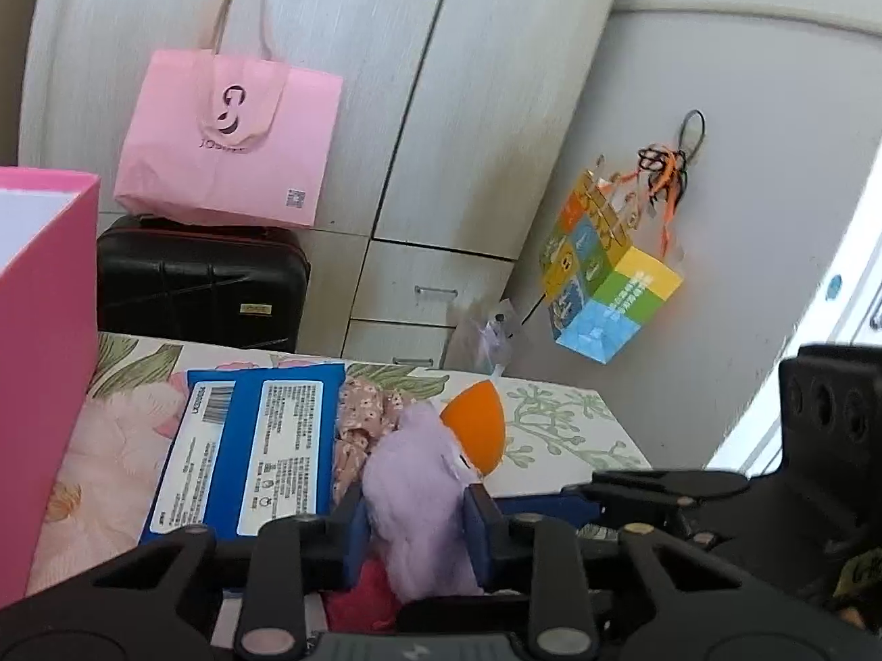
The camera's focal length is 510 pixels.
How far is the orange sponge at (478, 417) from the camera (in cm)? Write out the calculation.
Physical size ≈ 3.9 cm
Endpoints: (461, 392), (502, 452)
Size in pixels = √((502 - 461)² + (452 - 392)²) = 73 px
Depth = focal length × physical size / size in pixels = 510 × 3.9 / 73 = 27.2 cm
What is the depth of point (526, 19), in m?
0.75
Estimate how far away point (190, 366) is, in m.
0.28
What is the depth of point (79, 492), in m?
0.18
